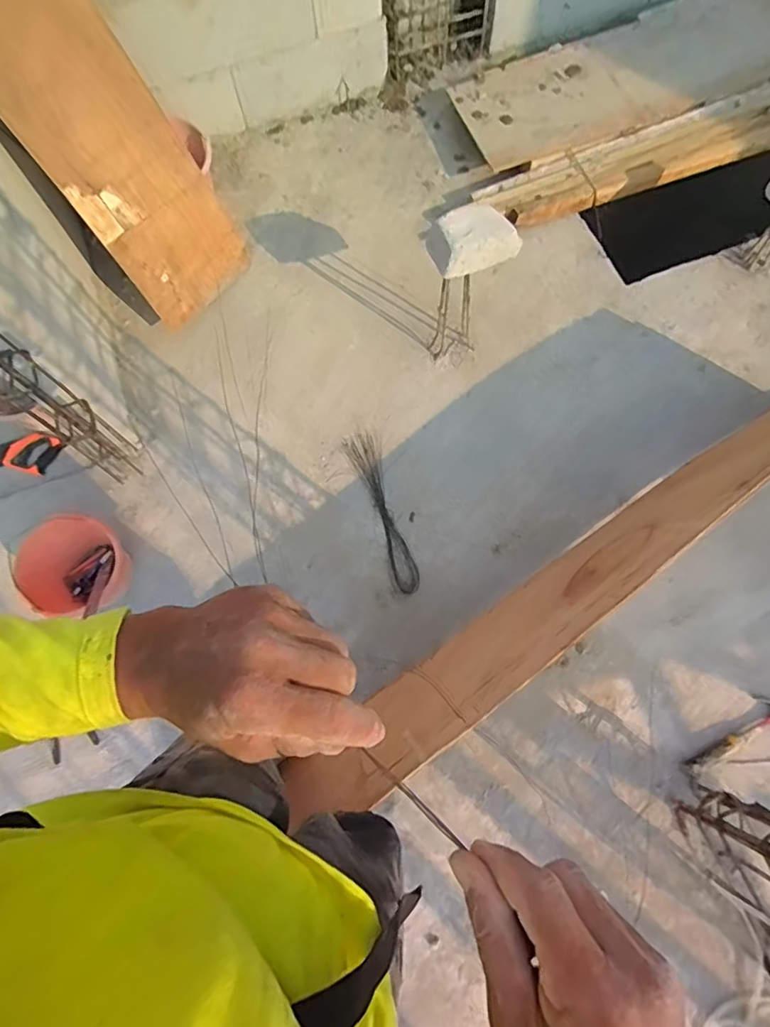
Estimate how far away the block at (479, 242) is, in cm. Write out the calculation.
Edges: (431, 256), (510, 222)
Actual span ≈ 18.4 cm
Span in the image = sqrt((510 - 431)^2 + (256 - 222)^2) = 86 px
Focal length ≈ 520 px
Depth = focal length * actual span / span in the image = 520 * 18.4 / 86 = 111.3 cm
